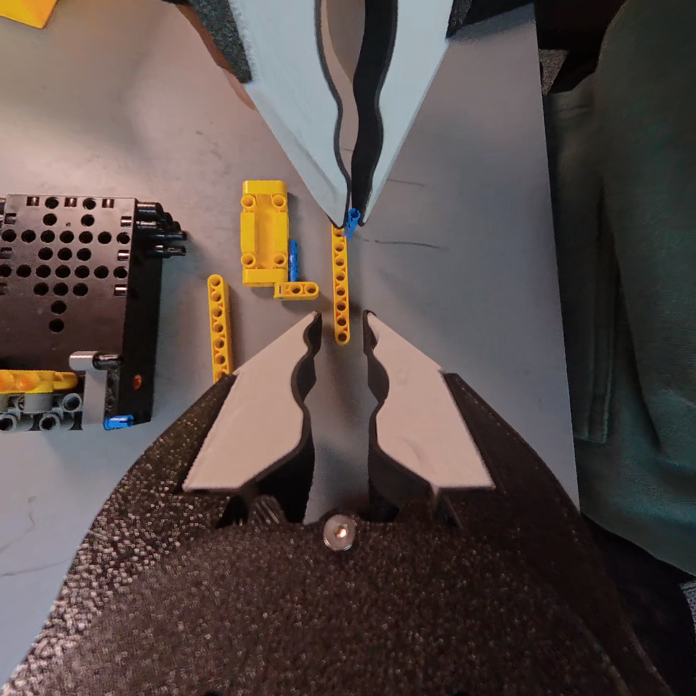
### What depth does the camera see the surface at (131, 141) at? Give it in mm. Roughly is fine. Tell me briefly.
Roughly 163 millimetres from the viewpoint.

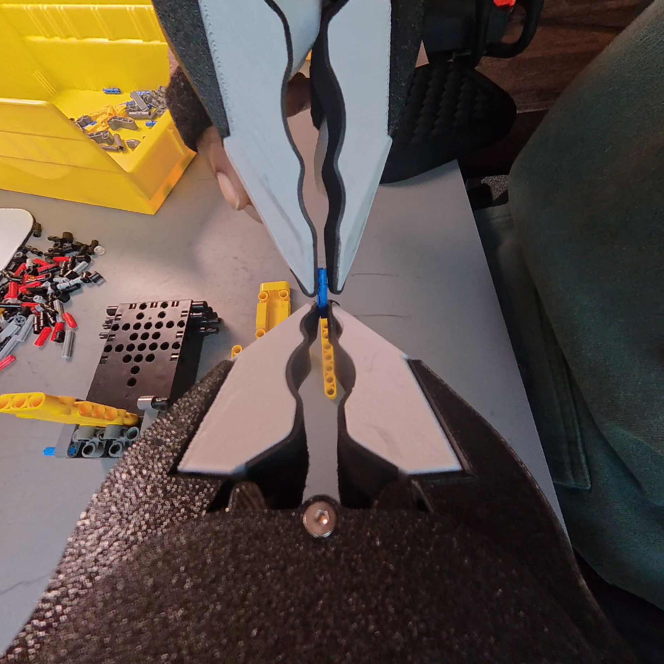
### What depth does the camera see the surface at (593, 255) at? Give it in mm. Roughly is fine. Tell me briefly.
Roughly 144 millimetres from the viewpoint.

